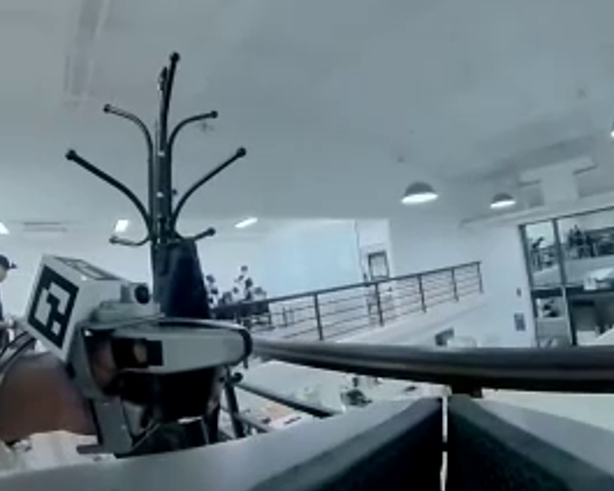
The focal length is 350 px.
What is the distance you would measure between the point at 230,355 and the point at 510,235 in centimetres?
633.2

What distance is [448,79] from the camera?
3675 mm

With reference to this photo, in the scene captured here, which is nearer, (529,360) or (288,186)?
(529,360)

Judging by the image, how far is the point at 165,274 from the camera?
0.735 metres

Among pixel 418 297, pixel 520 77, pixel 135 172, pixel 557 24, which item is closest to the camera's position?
pixel 557 24

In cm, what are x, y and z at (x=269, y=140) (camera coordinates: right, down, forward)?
(-52.3, -136.5, 468.7)

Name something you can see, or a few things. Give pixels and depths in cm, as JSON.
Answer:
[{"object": "coat stand", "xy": [161, 181], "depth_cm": 80.8}]

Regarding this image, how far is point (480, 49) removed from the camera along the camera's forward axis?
3.093 m

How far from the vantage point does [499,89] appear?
3.703 metres

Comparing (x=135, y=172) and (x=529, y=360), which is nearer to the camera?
(x=529, y=360)

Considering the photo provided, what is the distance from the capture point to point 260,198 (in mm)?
4883

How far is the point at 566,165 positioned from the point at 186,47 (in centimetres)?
571.3

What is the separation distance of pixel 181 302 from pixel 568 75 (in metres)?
4.724

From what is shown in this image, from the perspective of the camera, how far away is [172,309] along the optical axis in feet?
2.355

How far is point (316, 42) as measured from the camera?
3.255 metres

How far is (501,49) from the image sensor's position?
9.977 feet

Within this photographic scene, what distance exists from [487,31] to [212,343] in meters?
3.818

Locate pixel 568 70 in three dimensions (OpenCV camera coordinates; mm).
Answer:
(2996, -2184, 3109)
